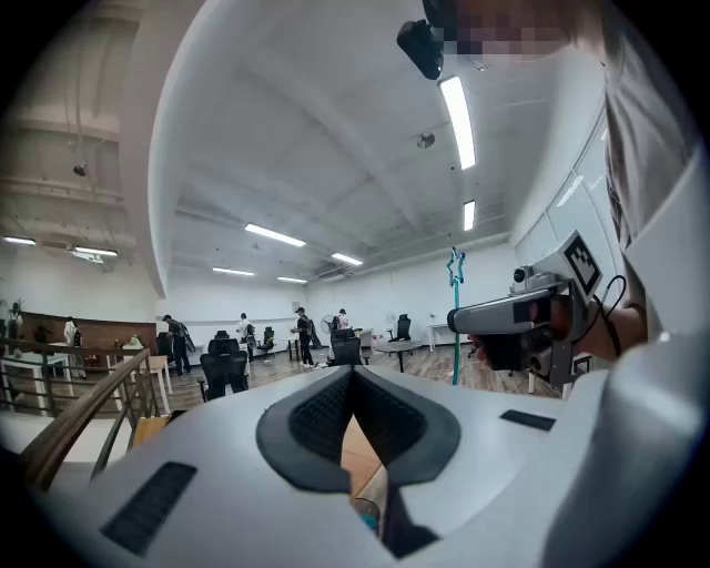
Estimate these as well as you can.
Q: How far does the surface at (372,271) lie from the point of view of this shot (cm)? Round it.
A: About 551 cm.
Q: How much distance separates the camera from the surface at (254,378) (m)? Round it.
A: About 3.15 m.
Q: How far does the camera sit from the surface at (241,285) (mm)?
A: About 5051 mm.
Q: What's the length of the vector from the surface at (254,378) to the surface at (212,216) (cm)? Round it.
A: About 352 cm.
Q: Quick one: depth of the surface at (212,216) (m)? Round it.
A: About 2.51 m.
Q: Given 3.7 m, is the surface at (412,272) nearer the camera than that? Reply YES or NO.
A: NO.
